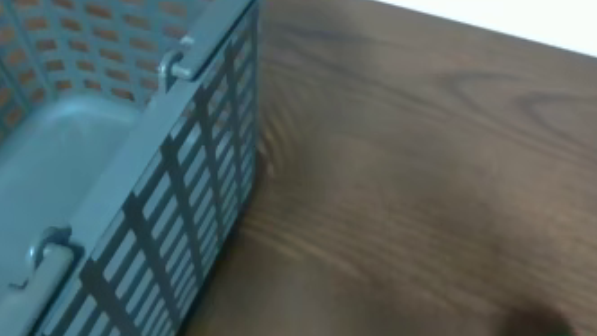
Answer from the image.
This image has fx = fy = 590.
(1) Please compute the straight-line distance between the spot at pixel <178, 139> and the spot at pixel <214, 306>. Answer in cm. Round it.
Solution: 23 cm.
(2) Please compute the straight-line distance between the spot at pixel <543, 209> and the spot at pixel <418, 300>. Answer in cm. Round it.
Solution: 15 cm.
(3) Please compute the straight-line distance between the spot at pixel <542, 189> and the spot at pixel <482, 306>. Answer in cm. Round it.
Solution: 14 cm.
